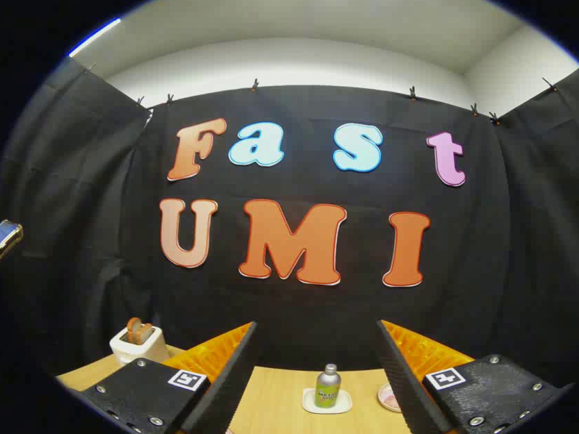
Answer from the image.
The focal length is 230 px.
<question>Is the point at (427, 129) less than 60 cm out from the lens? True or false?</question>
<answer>False.</answer>
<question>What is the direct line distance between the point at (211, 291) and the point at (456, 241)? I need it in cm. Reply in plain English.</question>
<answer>Around 97.3 cm.</answer>
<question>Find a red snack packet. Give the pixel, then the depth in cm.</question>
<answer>I can't tell, because I don't see any red snack packet.</answer>
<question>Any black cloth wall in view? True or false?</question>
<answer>True.</answer>
